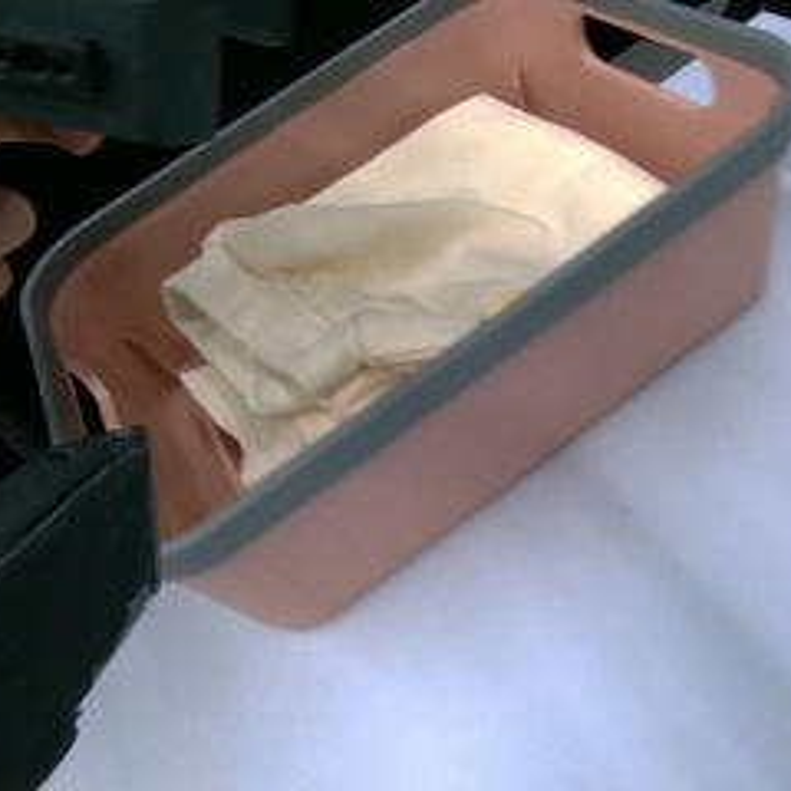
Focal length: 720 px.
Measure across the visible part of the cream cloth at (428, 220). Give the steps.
True size ≈ 20.4 cm
Opposite edges: (188, 388), (561, 129)
Size in pixels = √((561 − 188)² + (388 − 129)²) = 454 px
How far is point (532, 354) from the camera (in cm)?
21.9
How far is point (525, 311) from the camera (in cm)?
20.1
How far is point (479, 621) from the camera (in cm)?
24.6
